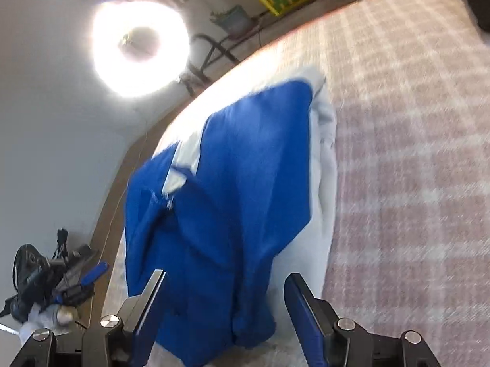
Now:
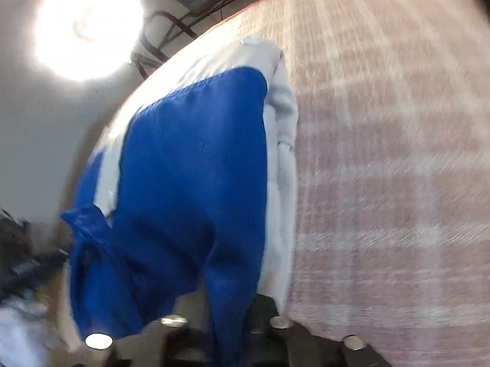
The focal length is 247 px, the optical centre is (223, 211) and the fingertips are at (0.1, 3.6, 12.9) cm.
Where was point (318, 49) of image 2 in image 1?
[348, 71]
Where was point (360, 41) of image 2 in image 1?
[379, 64]
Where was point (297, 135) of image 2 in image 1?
[335, 136]
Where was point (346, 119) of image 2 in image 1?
[370, 124]
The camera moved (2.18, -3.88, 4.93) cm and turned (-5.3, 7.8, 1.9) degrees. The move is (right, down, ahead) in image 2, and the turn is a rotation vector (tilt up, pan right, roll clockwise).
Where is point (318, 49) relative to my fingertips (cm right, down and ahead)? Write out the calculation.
In image 1: (348, 71)
Lens distortion: too large to triangulate
Depth ≈ 17.7 cm
Right of the camera ≈ 8.7 cm
Down from the camera ≈ -14.9 cm
Offset = (right, down, depth) − fingertips = (8.7, -14.9, 17.7) − (0.1, 3.6, 12.9) = (8.6, -18.5, 4.8) cm
Is that point where the fingertips would close? no
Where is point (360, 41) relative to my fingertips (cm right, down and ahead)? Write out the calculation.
In image 1: (379, 64)
Lens distortion: too large to triangulate
Depth ≈ 14.8 cm
Right of the camera ≈ 11.7 cm
Down from the camera ≈ -14.6 cm
Offset = (right, down, depth) − fingertips = (11.7, -14.6, 14.8) − (0.1, 3.6, 12.9) = (11.6, -18.2, 1.9) cm
Is that point where the fingertips would close? no
